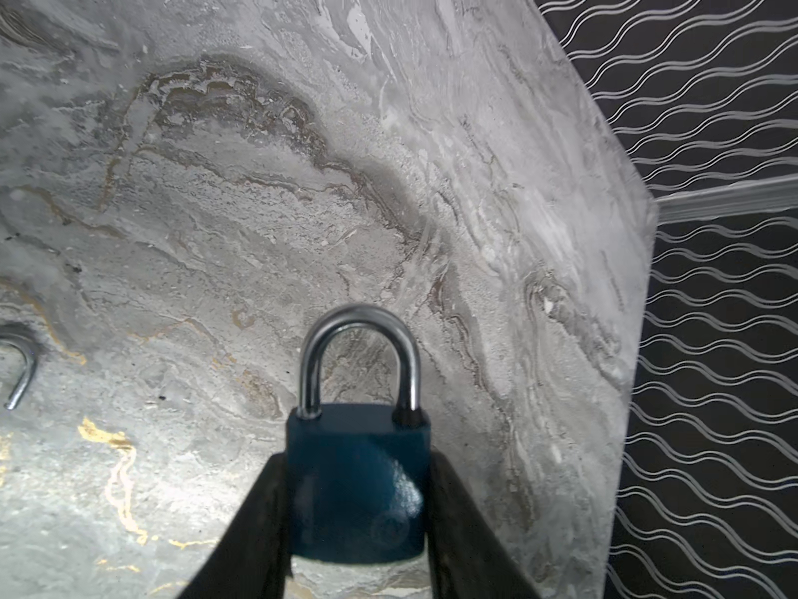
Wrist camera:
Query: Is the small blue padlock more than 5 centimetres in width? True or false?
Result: false
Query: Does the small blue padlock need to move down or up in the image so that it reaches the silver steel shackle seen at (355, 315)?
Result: up
